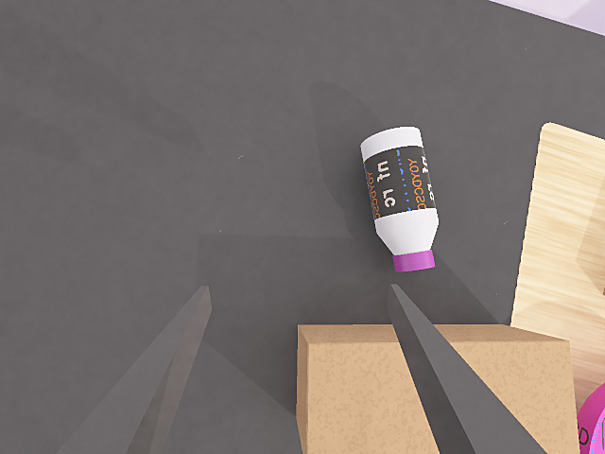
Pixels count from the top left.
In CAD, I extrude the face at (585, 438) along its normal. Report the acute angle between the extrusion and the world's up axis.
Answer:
82°
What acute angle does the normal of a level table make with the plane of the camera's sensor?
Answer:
80°
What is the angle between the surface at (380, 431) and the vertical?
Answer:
90°
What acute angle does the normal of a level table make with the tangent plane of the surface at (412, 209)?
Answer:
80°
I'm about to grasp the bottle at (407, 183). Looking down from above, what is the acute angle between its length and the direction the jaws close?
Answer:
81°
